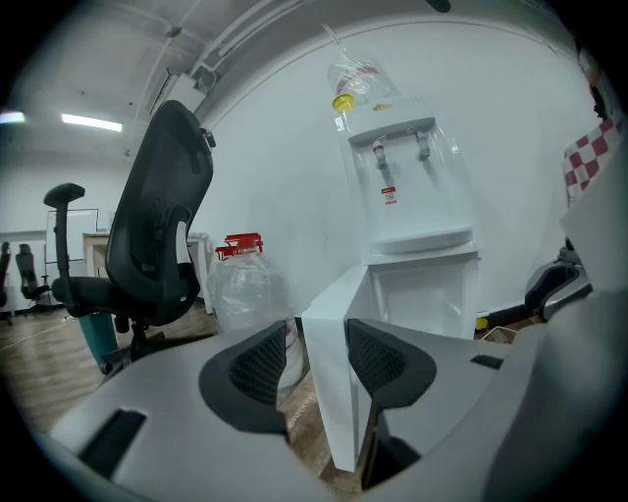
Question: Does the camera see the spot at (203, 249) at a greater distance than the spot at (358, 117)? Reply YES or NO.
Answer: YES

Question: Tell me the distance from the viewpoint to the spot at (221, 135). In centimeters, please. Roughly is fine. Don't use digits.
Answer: one hundred twenty centimetres

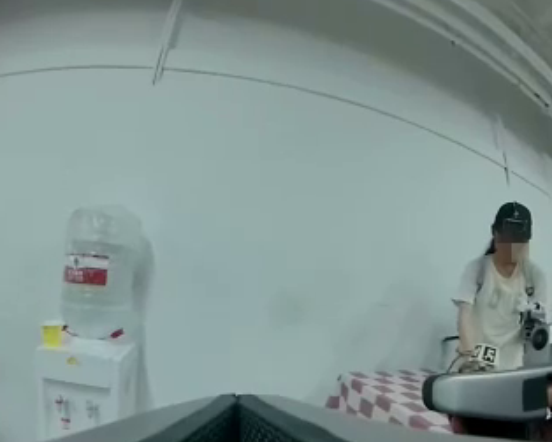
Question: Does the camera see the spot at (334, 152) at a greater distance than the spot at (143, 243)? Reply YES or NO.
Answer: YES

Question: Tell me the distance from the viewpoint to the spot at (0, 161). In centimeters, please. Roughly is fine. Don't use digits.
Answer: eighty-nine centimetres

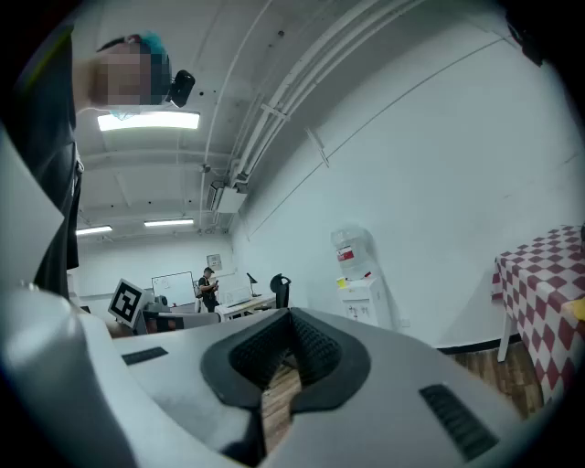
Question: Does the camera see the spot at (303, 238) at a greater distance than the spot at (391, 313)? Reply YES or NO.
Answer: YES

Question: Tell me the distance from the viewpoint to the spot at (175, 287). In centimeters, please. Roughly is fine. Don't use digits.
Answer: three hundred centimetres

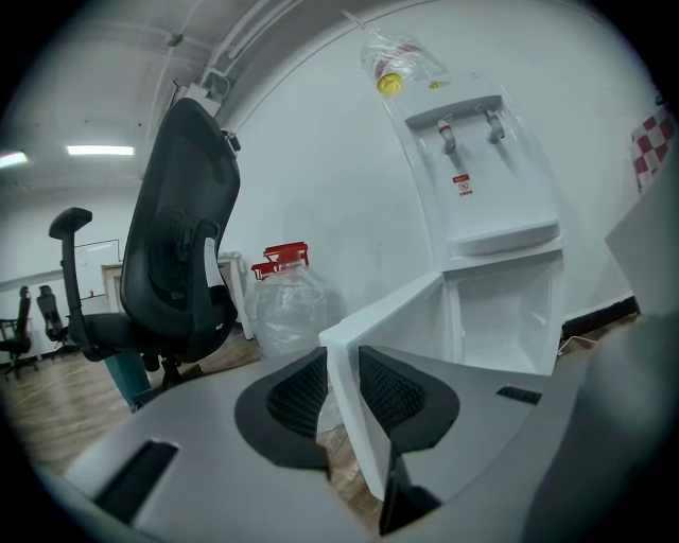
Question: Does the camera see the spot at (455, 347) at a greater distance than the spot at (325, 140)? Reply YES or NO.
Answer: NO

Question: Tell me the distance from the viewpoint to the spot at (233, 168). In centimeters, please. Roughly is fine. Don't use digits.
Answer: fifty-three centimetres

